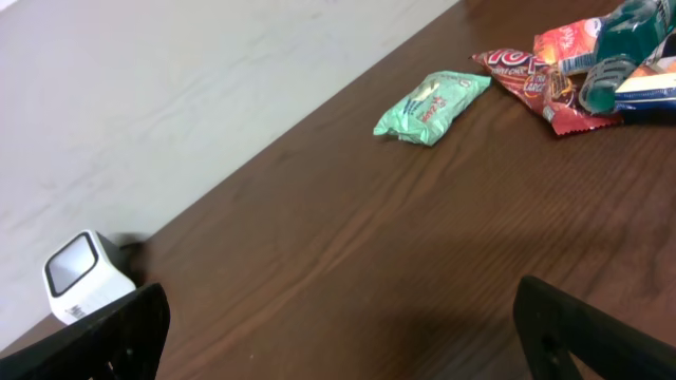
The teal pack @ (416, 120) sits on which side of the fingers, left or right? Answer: right
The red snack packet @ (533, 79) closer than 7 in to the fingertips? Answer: no
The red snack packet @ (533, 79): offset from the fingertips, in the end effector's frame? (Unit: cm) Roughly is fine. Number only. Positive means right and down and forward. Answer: 20, -3, 29
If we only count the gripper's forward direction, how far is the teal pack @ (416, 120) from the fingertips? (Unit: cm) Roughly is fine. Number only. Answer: 31
